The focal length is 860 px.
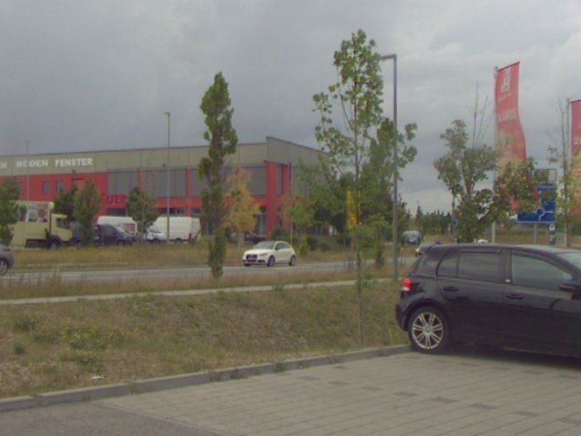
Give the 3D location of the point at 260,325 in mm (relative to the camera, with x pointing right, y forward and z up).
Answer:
(-725, 19464, -2349)

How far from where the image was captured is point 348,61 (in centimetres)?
1833

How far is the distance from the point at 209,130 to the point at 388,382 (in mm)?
19701

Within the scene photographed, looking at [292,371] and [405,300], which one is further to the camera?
[405,300]

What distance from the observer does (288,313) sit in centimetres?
2083

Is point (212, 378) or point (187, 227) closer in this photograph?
point (212, 378)

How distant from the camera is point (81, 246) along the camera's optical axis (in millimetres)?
51085

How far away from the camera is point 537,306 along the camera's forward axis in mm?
10940

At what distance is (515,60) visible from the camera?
24.8 m

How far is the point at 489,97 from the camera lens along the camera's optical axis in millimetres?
22481

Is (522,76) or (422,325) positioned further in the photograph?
(522,76)

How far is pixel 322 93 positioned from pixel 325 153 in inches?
63.9

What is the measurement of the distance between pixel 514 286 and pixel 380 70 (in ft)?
25.5

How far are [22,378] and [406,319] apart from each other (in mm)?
5667

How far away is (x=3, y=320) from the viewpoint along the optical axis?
1272cm

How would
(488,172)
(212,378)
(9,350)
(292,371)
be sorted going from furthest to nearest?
(488,172), (9,350), (292,371), (212,378)

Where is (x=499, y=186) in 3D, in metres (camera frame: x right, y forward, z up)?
(5.26, 22.96, 0.76)

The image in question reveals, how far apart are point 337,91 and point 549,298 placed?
8723 mm

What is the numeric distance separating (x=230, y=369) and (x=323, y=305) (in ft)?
44.3

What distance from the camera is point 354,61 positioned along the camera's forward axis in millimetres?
18086

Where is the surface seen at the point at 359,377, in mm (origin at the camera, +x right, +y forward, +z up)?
(706, 9212, -1628)

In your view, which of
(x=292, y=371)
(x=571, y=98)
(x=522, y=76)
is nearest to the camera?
(x=292, y=371)

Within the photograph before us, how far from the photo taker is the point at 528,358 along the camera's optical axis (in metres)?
11.3
